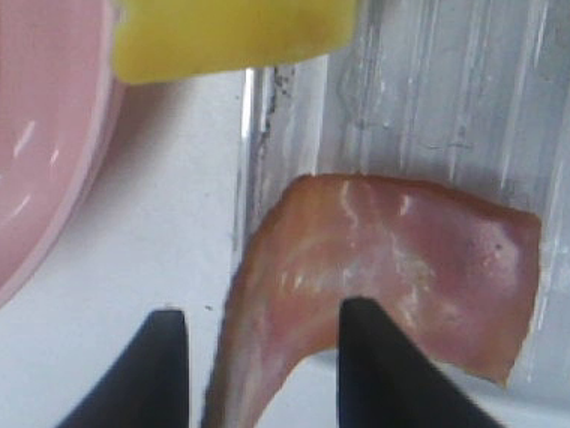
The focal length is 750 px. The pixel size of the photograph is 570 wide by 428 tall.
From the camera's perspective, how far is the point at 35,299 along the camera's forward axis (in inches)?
7.82

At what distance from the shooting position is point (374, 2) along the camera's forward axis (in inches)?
6.17

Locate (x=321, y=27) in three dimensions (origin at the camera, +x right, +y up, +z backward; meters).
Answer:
(0.006, 0.032, -0.127)

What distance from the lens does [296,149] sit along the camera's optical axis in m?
0.17

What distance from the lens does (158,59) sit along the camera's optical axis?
98mm

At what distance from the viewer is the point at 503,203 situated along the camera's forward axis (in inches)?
6.54

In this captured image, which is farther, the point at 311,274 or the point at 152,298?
the point at 152,298

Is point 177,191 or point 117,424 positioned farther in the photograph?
point 177,191

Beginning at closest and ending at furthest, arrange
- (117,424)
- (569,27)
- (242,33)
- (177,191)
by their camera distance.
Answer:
(117,424) → (242,33) → (569,27) → (177,191)

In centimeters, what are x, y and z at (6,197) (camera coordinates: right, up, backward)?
(-6.8, 0.4, -18.1)

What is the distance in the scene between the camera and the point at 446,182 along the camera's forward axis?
0.549 feet

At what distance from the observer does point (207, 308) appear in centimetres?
18.9

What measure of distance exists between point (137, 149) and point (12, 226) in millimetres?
35

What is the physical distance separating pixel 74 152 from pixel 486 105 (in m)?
0.09

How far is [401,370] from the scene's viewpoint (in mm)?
96

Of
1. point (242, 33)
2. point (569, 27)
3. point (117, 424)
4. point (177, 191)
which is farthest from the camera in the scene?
point (177, 191)

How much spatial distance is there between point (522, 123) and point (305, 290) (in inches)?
2.28

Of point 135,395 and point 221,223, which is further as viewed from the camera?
point 221,223

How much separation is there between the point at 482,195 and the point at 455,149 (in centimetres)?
1.2

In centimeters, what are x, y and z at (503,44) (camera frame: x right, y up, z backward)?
(4.5, 3.5, -15.5)

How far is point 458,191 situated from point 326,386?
6.0 centimetres

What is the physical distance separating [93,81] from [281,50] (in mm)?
50

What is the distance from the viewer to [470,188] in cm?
16.7
